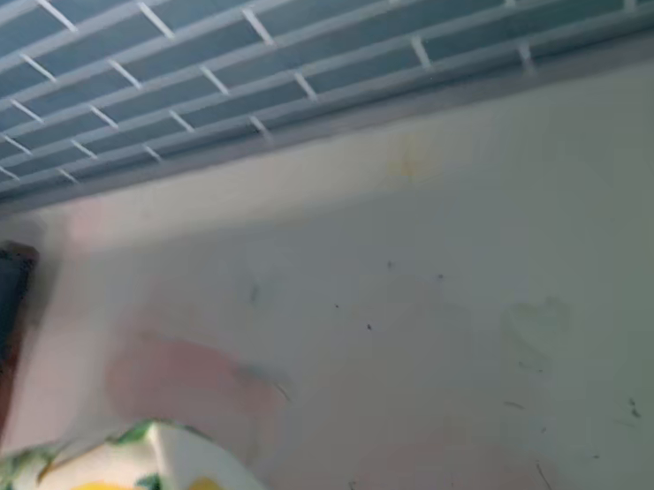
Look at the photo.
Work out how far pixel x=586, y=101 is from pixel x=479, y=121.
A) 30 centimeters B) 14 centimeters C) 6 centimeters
C) 6 centimeters
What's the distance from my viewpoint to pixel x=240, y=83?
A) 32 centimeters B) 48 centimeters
B) 48 centimeters
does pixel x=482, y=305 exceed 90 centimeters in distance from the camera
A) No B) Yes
A) No
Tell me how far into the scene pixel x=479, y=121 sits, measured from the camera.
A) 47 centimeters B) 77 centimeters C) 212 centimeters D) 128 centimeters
A) 47 centimeters
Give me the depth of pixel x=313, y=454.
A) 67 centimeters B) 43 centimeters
B) 43 centimeters
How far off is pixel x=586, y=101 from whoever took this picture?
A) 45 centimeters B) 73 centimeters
A) 45 centimeters
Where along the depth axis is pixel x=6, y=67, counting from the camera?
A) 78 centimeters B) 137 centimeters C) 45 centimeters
C) 45 centimeters
